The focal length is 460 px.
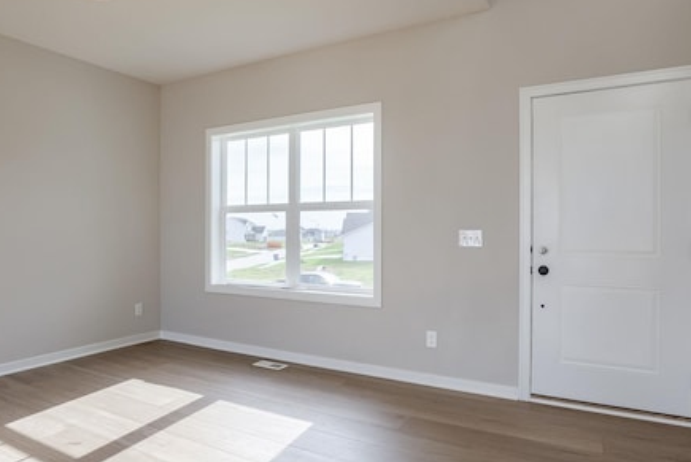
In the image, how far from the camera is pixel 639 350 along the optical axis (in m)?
2.89

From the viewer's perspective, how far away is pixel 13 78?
3729 mm

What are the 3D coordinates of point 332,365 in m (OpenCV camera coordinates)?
(-0.11, 1.16, 3.88)

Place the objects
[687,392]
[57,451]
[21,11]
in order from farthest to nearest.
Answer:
[21,11]
[687,392]
[57,451]

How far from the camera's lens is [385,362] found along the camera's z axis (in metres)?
3.67

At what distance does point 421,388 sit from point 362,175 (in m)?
1.77

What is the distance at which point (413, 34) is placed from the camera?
3571 millimetres

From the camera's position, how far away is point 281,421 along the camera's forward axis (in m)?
2.78

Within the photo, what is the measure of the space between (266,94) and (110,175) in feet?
5.73

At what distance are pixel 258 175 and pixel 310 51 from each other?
125 cm

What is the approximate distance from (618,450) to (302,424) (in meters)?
1.76

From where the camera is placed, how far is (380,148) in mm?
3700

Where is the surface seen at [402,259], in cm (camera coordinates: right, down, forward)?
(45, 23, 362)

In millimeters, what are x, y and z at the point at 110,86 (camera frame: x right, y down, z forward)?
(-2300, -1406, 4470)

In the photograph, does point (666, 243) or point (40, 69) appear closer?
point (666, 243)

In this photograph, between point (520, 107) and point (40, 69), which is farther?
point (40, 69)

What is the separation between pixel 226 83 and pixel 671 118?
3638 mm

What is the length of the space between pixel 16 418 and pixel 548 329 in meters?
3.48

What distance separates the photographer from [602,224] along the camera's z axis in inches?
118

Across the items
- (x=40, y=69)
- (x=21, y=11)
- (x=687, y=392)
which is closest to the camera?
(x=687, y=392)

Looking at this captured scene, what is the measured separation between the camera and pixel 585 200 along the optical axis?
304 centimetres

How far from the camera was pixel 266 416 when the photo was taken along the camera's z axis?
2.85m

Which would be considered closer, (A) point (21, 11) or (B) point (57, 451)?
(B) point (57, 451)
